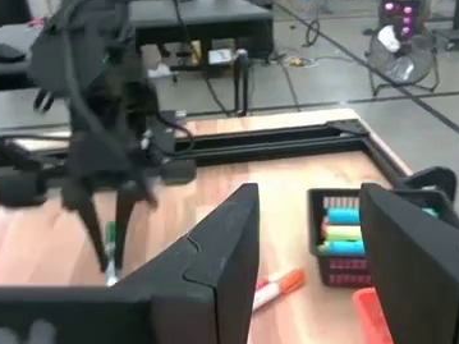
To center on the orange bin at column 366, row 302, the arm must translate right.
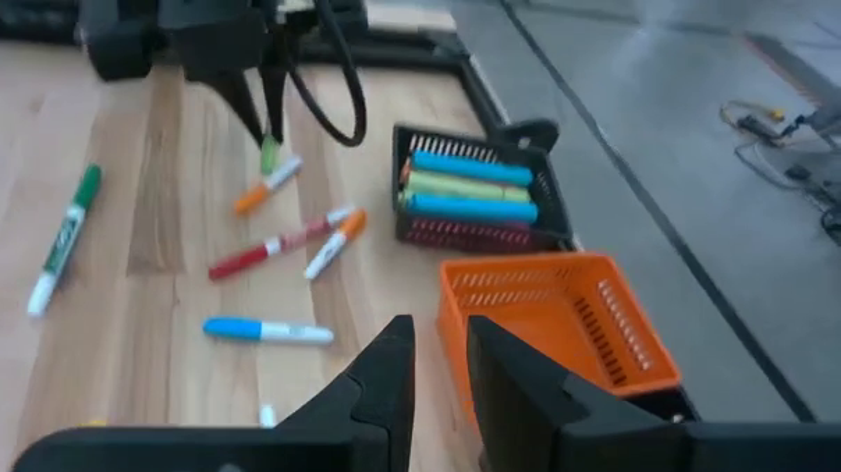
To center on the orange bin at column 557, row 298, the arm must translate right.
